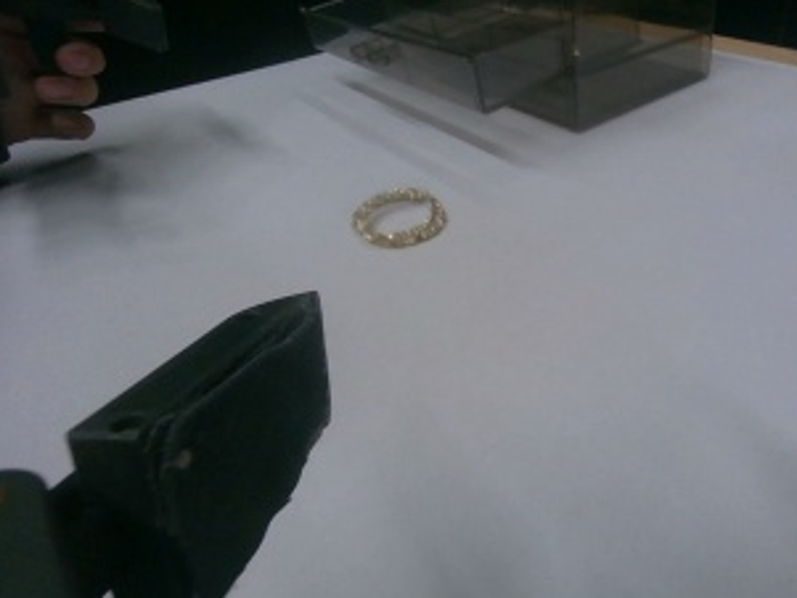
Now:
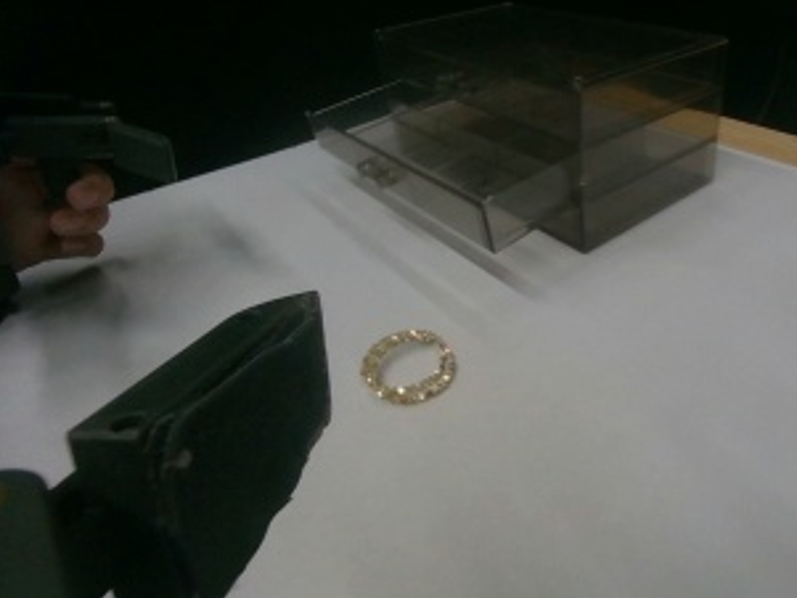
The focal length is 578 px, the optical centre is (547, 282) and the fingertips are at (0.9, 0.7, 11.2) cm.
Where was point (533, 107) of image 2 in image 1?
out of view
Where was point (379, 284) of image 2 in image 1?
[373, 158]
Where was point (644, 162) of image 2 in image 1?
[639, 44]
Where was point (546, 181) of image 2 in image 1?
[539, 50]
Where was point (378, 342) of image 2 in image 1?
[371, 198]
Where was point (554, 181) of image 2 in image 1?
[547, 52]
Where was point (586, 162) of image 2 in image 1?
[580, 32]
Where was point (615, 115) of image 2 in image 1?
out of view
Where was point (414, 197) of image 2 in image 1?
[407, 74]
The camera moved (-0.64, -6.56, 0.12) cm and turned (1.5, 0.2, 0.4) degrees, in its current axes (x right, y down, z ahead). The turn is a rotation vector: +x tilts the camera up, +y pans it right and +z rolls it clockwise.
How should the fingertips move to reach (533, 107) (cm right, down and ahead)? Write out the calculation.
In image 1: out of view, so can't triangulate
Estimated depth ≈ 33.6 cm
Right of the camera = (x − centre x) × depth ÷ focal length = (533 − 547) × 33.6 ÷ 578 = -0.8 cm
Down from the camera = (y − centre y) × depth ÷ focal length = (107 − 282) × 33.6 ÷ 578 = -10.2 cm
From the fingertips = (right, down, depth) − fingertips = (-0.8, -10.2, 33.6) − (0.9, 0.7, 11.2) = (-1.7, -10.9, 22.4) cm
Between the fingers? no
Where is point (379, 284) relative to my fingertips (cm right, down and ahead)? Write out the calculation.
In image 1: (373, 158)
Lens distortion: small
Corrected for the turn = (373, 158) rotated by (-1.5, -0.2, -0.4) degrees = (371, 175)
Disparity in y = 175 − 284 = -109 px
Pixels from centre = 175 − 282 = -107 px
Depth = (focal length × move down − pixels from centre × move ahead) ÷ disparity = (578 × (-6.56) − (-107) × 0.12) ÷ (-109) = (-3791.68 − (-12.84)) ÷ (-109) = -3778.84 ÷ (-109) = 34.7 cm
Right of the camera = (x − centre x) × depth ÷ focal length = (379 − 547) × 34.7 ÷ 578 = -10.1 cm
Down from the camera = (y − centre y) × depth ÷ focal length = (284 − 282) × 34.7 ÷ 578 = 0.1 cm
From the fingertips = (right, down, depth) − fingertips = (-10.1, 0.1, 34.7) − (0.9, 0.7, 11.2) = (-11.0, -0.6, 23.5) cm
Between the fingers? no
